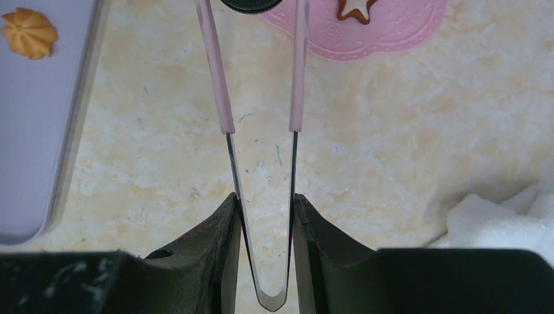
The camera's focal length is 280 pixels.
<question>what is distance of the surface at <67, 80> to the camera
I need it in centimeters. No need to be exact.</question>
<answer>Roughly 27 centimeters.</answer>
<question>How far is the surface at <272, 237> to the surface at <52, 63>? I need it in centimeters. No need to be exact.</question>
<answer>Estimated: 28 centimeters.</answer>
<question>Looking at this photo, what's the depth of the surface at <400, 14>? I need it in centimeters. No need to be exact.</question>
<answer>Around 30 centimeters.</answer>
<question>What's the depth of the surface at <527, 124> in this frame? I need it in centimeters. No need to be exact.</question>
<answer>The camera is 35 centimeters from the surface at <527, 124>.</answer>
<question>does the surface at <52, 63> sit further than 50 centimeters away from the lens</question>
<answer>No</answer>
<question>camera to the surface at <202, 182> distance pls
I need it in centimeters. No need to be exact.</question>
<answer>I'd estimate 31 centimeters.</answer>
